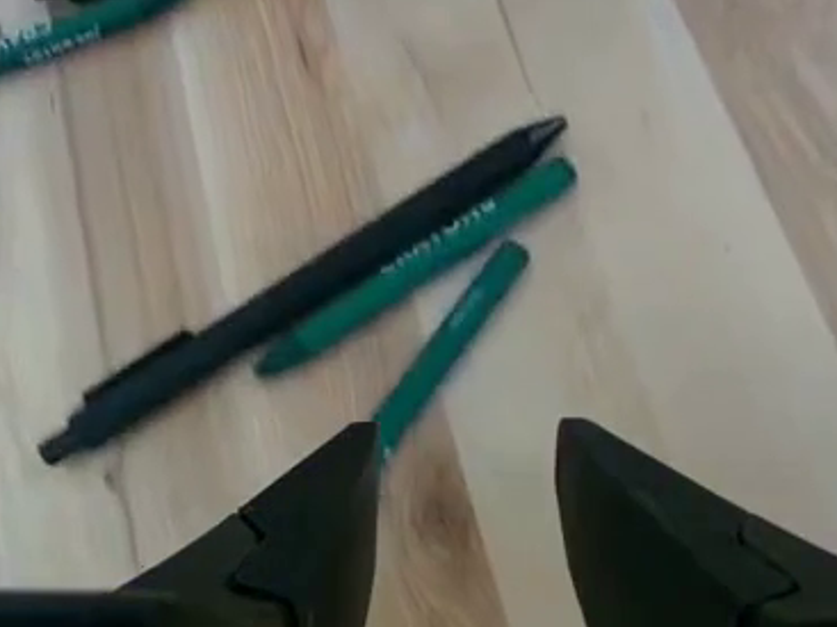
1. Is moving up or moving down in the wrist cam view what aims the gripper at the green crayon at (548, 181)?
Up.
2. How far would the fingers have to move in a straight line to touch the black pen at (183, 363)?
8.6 centimeters.
3. What would it take, sideways and vertically, for the arm to point at the green pen at (46, 39)?
11.0 centimeters left, 6.1 centimeters up.
